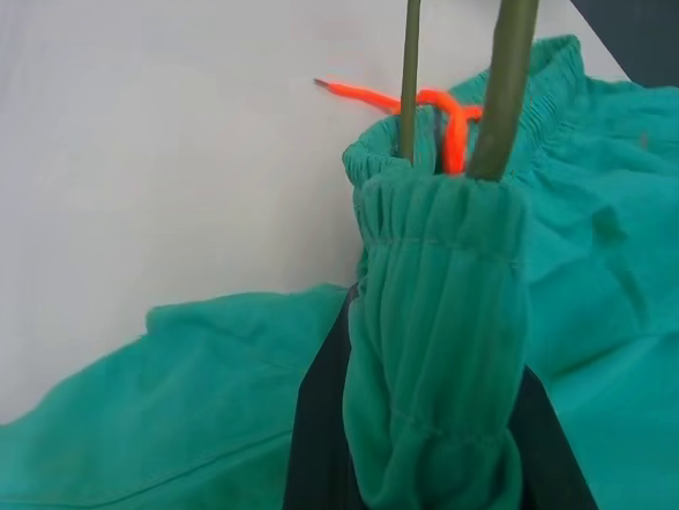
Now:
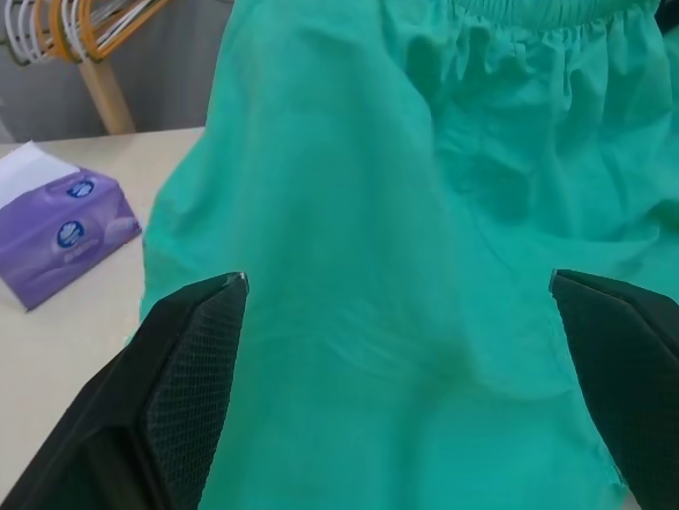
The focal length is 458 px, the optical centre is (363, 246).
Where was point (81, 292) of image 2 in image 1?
out of view
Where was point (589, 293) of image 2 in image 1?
on the gripper
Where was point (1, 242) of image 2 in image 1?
out of view
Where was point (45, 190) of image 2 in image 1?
out of view
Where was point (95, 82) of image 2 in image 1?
out of view
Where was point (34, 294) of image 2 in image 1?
out of view
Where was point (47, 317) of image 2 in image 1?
out of view
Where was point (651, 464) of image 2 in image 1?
on the gripper
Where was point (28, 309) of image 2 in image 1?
out of view
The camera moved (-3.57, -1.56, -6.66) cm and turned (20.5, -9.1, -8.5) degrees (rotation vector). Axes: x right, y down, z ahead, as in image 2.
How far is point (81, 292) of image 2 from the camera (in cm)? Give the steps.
Match in image 1: out of view, so can't triangulate
Estimated depth ≈ 38.4 cm
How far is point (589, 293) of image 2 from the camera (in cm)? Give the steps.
Match in image 1: it moves with the camera, so can't triangulate
Estimated depth ≈ 9.1 cm
